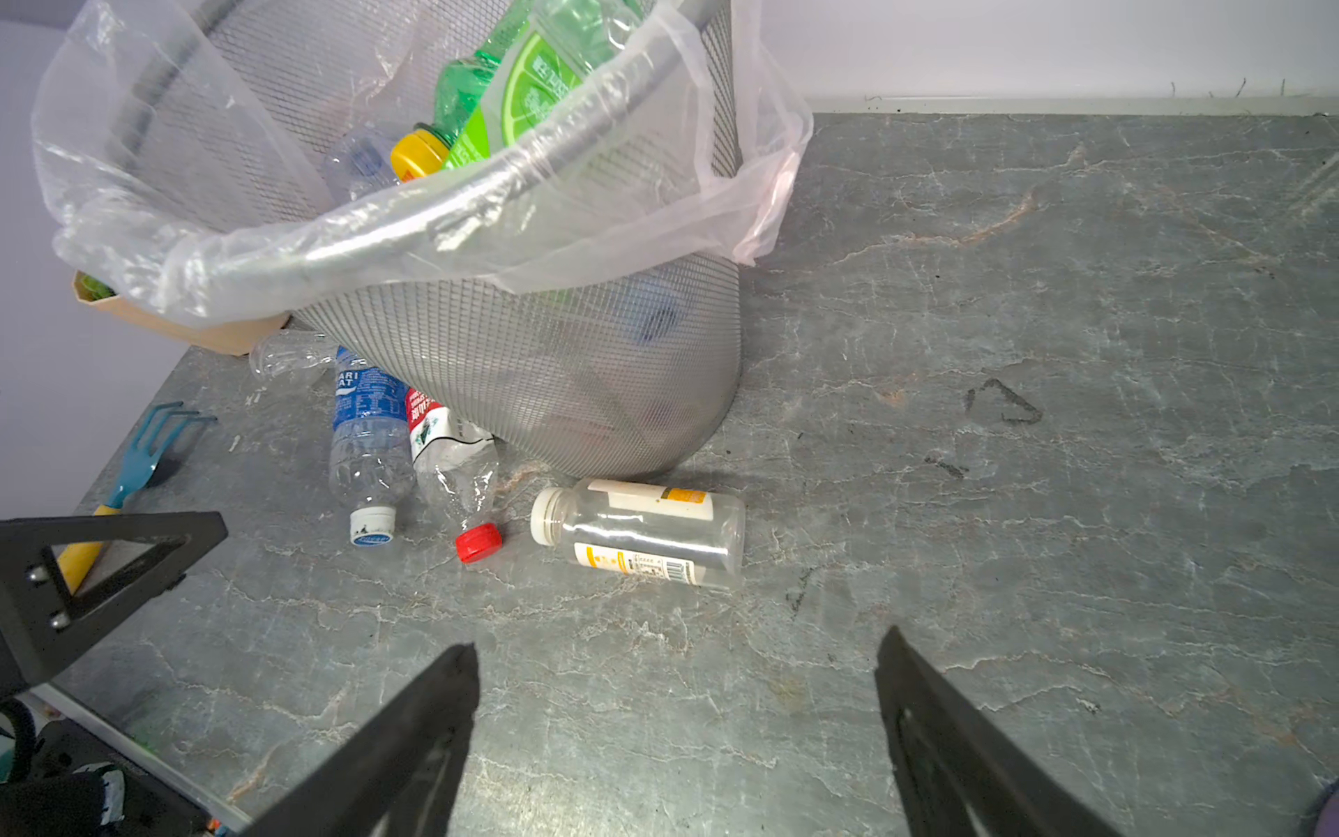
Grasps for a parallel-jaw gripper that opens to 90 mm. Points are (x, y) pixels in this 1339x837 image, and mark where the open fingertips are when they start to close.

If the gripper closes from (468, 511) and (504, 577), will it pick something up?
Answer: No

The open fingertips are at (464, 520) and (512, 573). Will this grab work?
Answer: No

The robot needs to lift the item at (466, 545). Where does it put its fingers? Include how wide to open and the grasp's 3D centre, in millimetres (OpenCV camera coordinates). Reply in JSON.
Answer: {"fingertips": [[453, 574], [520, 517]], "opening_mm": 65, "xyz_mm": [-153, 108, 378]}

